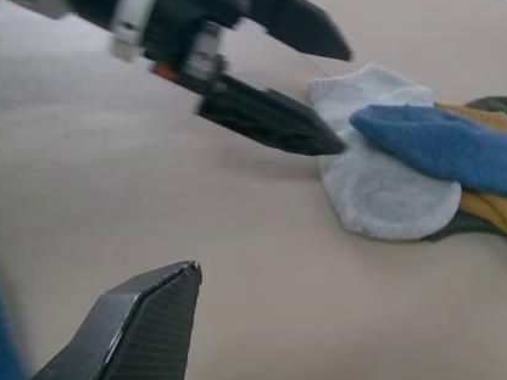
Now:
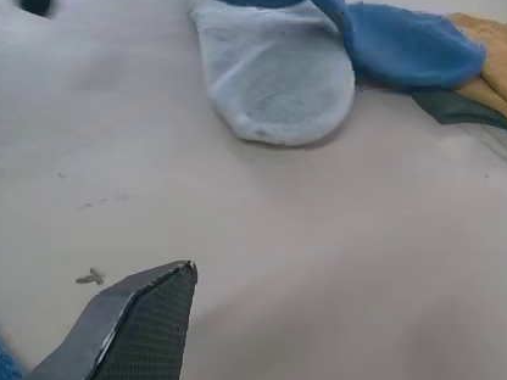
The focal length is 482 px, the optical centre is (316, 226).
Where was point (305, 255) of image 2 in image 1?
[345, 349]
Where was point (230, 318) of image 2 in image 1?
out of view
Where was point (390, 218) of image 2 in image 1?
[428, 315]
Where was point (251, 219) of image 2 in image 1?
[296, 310]
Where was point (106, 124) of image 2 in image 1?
[170, 211]
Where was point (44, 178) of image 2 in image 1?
[113, 261]
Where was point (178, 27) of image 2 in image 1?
hidden
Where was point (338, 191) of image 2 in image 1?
[379, 285]
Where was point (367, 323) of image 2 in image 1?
out of view
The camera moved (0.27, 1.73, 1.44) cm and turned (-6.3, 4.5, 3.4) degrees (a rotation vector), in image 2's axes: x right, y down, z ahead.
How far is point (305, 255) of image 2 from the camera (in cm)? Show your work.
Match in image 1: (345, 349)
Lens distortion: small
With the camera's turn undone = (345, 349) rotated by (6.3, -4.5, -3.4) degrees = (312, 293)
Shift in y = 293 − 255 = 38 px
Pixels from centre = 293 − 226 = 67 px
Depth = (focal length × move down − pixels from centre × move ahead) / shift = (482 × 1.73 − 67 × 1.44) / 38 = (833.86 − 96.48) / 38 = 737.38 / 38 = 19.4 cm
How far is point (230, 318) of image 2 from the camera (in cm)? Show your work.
Match in image 1: out of view, so can't triangulate
Depth ≈ 16.1 cm
